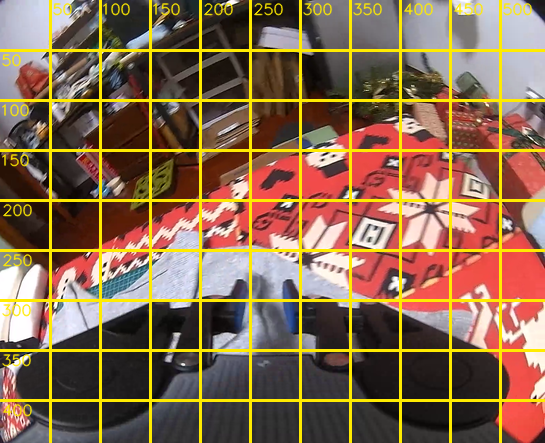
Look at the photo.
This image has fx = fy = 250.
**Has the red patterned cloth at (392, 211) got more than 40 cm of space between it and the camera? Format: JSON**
{"estimate": false}

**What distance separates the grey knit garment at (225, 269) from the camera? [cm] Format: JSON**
{"estimate_cm": 24.3}

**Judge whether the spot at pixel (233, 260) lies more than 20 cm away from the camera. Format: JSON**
{"estimate": true}

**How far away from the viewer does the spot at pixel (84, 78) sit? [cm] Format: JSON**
{"estimate_cm": 111.8}

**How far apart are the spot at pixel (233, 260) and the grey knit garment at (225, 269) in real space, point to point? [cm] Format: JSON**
{"estimate_cm": 1.2}

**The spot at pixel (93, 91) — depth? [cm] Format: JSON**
{"estimate_cm": 115.8}

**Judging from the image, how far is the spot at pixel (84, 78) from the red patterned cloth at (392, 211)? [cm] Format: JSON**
{"estimate_cm": 182.6}

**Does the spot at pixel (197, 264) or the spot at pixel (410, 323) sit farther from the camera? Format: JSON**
{"estimate": "spot at pixel (197, 264)"}

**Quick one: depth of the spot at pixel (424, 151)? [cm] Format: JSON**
{"estimate_cm": 24.1}

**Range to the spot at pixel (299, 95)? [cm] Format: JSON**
{"estimate_cm": 148.4}

